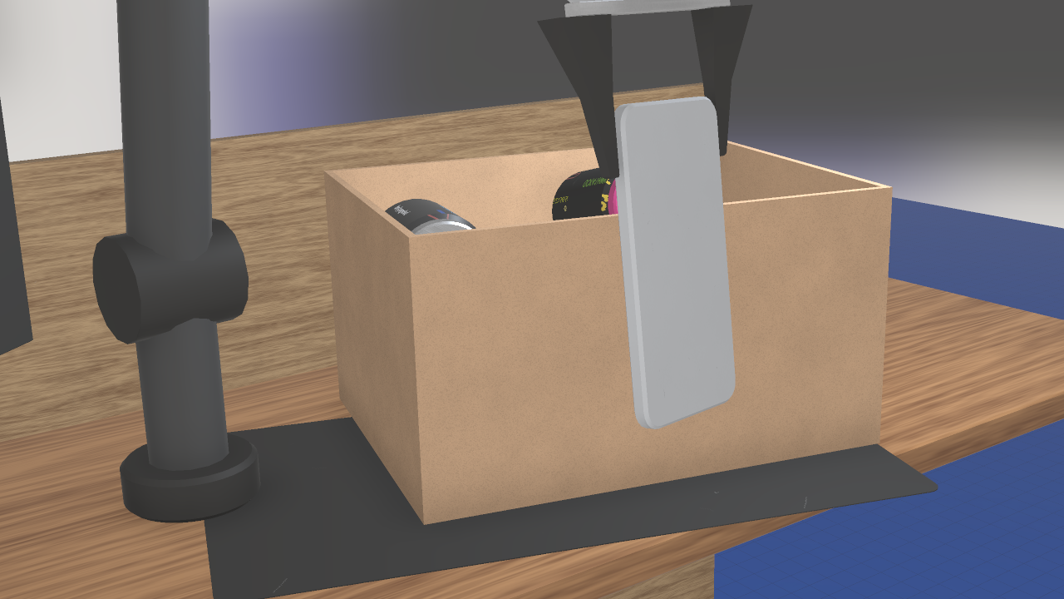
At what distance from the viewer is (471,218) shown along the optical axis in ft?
4.053

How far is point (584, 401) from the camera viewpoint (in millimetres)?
991

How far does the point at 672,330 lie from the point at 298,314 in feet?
3.237

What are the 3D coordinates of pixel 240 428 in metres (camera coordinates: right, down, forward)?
(-0.263, 0.117, 1.172)

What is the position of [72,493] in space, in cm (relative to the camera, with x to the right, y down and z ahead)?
(-36.9, 15.6, 104.3)

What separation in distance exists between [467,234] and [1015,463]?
8.736 ft

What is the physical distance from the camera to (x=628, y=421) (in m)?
1.008

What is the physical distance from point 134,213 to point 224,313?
0.335 ft

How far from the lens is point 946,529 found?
2.890 m

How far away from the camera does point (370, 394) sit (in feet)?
3.612

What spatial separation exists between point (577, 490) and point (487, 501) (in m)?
0.073

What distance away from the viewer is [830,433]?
1079mm

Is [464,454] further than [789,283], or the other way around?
[789,283]

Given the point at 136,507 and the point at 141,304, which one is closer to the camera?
the point at 141,304

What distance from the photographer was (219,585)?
2.908 feet

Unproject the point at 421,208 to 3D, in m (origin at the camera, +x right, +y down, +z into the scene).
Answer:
(-0.092, -0.076, 1.078)

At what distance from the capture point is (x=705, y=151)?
0.591 metres

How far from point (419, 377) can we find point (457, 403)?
3.7cm

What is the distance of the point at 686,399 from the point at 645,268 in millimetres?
67

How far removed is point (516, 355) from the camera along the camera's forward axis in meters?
0.961

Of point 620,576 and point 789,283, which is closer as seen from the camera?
point 620,576
